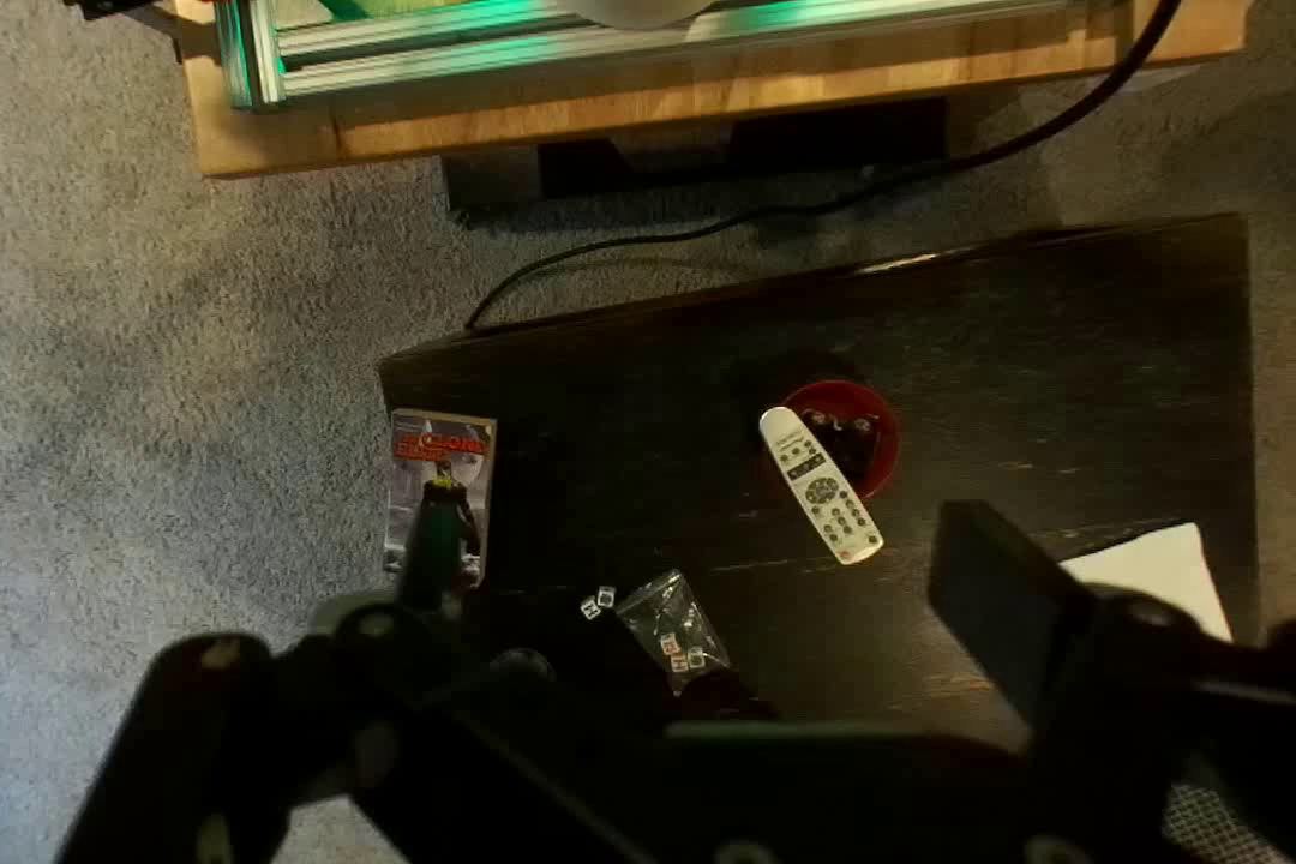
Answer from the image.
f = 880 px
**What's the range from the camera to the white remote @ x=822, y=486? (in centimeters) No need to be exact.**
78 cm.

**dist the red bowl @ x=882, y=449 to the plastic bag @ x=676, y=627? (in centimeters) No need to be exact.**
28 cm.

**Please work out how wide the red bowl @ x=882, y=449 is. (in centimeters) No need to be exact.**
7 cm.

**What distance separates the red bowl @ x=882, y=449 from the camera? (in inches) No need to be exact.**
31 in.

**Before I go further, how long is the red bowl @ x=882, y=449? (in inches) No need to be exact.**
4 in.

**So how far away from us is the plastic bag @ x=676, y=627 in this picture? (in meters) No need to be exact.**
0.92 m.

